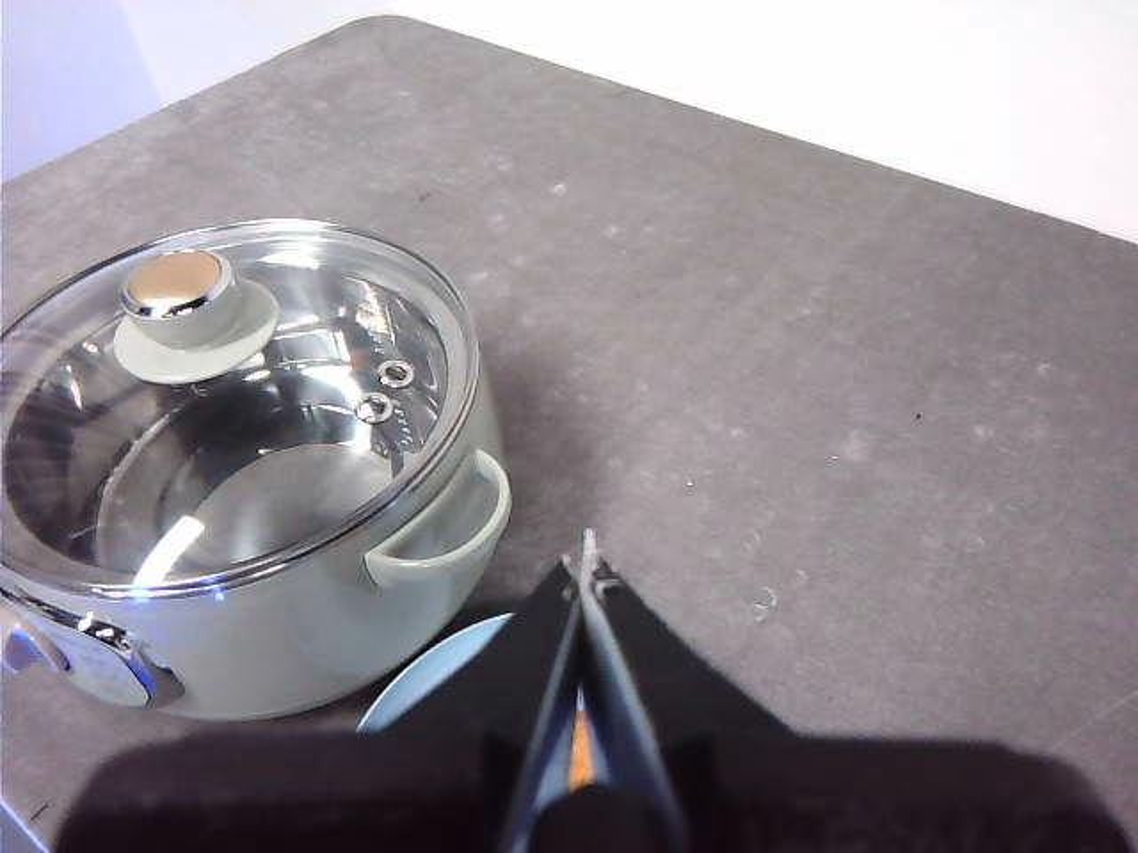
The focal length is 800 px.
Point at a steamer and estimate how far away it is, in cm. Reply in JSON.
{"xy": [312, 613], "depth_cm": 33.0}
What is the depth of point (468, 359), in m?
0.390
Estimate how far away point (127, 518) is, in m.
0.427
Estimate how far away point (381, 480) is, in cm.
48.4
